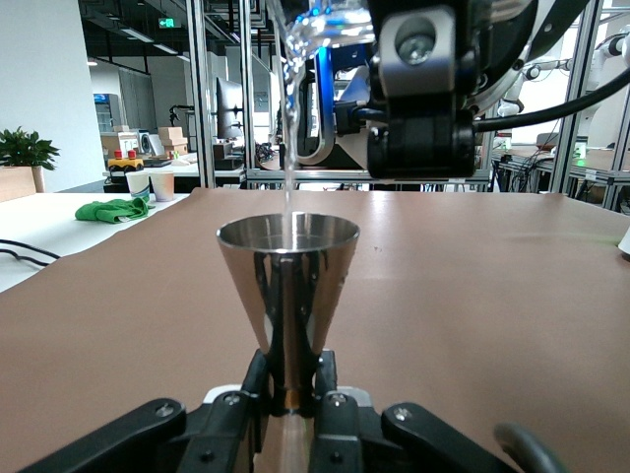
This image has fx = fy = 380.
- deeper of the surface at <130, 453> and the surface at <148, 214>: The surface at <148, 214>.
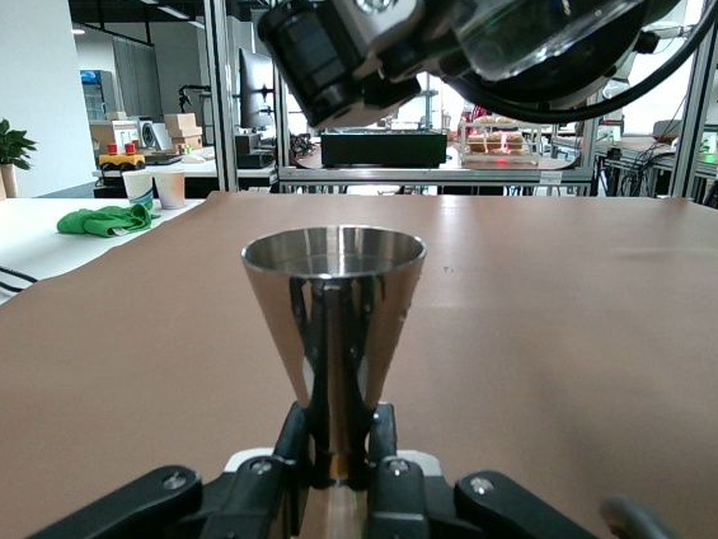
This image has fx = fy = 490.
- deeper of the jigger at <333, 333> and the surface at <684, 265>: The surface at <684, 265>.
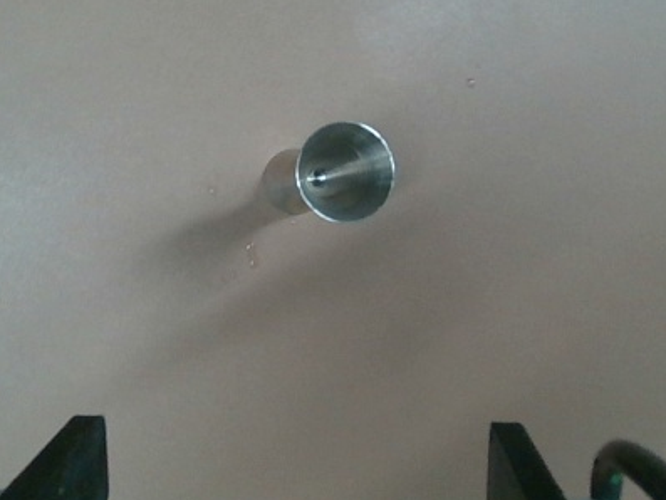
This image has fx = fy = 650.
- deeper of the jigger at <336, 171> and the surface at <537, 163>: The surface at <537, 163>.
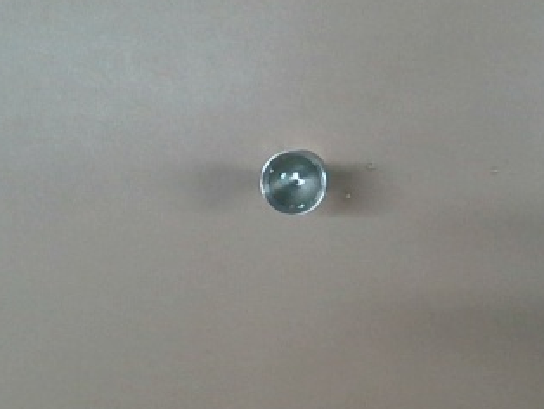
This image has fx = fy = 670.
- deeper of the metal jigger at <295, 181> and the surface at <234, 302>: The surface at <234, 302>.
